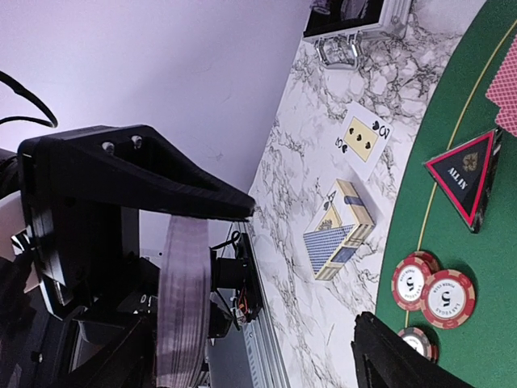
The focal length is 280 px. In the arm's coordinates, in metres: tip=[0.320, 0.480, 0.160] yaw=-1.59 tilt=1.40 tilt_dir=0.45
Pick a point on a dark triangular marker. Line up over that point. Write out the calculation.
Dark triangular marker: at (464, 171)
Spot straight below the gripper: (454, 315)
Error right in the image ~ 0.044 m
Error up in the image ~ 0.081 m
Image right, in the arm's axes = (cos(yaw), sin(yaw)) = (cos(-1.59), sin(-1.59)) = (-0.019, -1.000)
Image up, in the arm's axes = (-sin(yaw), cos(yaw)) = (1.000, -0.019)
Move = error right * image right + error up * image up = 0.044 * (-0.019, -1.000) + 0.081 * (1.000, -0.019) = (0.080, -0.046) m
Target = tip + move = (0.320, 0.480) + (0.080, -0.046) = (0.400, 0.434) m
Distance to move = sqrt(0.080**2 + (-0.046)**2) = 0.092 m
Lined up before the move (within 0.02 m)? 0.092 >= 0.02, so no
